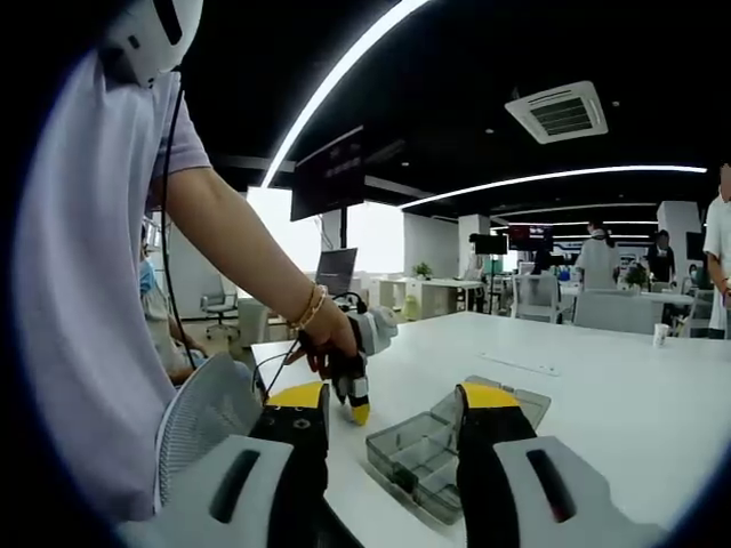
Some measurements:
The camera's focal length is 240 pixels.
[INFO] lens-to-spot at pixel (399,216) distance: 5.9 meters
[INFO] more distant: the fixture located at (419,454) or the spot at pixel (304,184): the spot at pixel (304,184)
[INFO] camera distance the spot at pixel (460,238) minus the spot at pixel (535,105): 4.8 meters
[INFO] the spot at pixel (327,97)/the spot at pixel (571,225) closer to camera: the spot at pixel (327,97)
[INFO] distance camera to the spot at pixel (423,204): 5.8 meters
